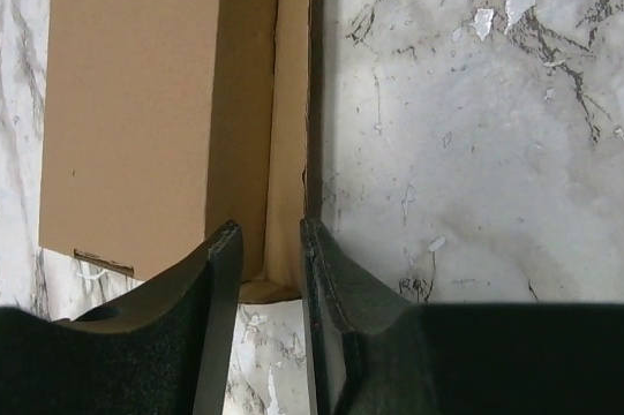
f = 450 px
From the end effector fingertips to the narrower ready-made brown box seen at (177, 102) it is 2.3 inches.
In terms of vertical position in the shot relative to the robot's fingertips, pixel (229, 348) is further down.
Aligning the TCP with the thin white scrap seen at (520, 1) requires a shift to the right.
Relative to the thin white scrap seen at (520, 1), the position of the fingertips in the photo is lower.
